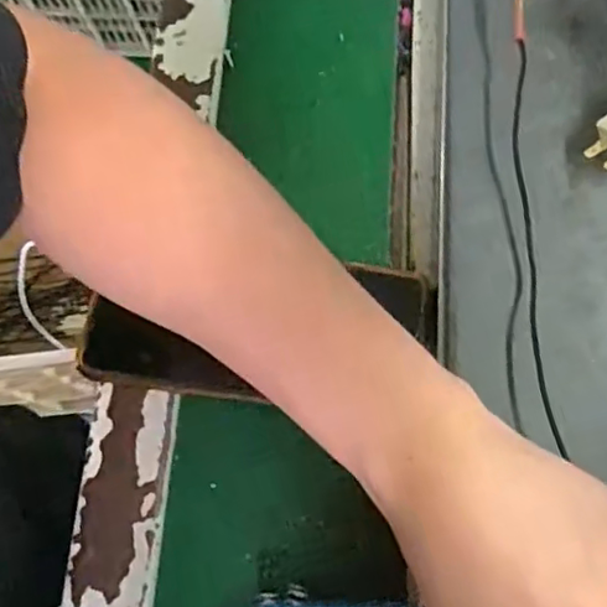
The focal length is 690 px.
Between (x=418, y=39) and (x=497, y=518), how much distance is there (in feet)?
0.995

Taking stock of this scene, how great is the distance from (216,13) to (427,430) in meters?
0.303

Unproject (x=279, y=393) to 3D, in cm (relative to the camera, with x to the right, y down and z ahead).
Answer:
(-0.8, 3.4, 26.3)

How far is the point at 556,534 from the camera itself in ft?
0.708

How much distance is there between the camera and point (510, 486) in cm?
22.3

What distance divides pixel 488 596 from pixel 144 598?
17.6 centimetres

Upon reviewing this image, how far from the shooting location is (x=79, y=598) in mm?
330

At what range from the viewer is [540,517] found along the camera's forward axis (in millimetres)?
218

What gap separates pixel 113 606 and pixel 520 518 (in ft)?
0.656

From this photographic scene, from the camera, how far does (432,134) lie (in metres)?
0.386

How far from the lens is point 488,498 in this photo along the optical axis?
217 mm

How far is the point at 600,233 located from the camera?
1.088ft

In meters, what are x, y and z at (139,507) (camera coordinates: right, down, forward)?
(-0.075, 0.096, 0.338)

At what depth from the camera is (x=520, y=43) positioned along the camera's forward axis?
340mm

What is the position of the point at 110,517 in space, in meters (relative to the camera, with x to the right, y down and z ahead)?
(-0.088, 0.100, 0.339)

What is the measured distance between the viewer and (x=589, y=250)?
32.9 cm
